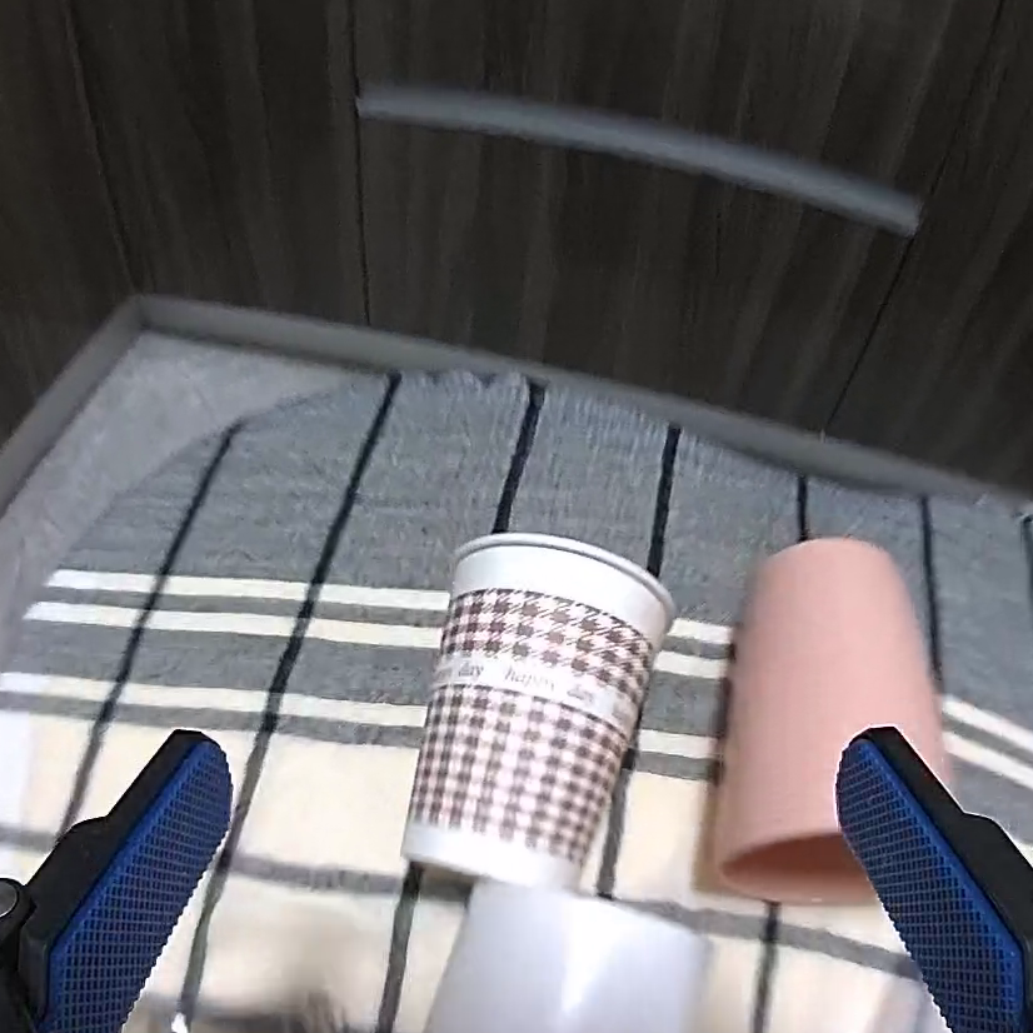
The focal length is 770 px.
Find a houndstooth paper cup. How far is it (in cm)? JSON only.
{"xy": [534, 722], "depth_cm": 19.7}
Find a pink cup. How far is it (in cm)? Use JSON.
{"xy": [823, 709], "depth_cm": 19.6}
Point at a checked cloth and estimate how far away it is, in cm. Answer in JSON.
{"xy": [274, 663], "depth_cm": 26.1}
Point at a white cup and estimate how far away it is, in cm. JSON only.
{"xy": [559, 1012], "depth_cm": 14.8}
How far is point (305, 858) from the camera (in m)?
0.219
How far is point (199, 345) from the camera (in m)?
1.063
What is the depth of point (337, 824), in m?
0.227
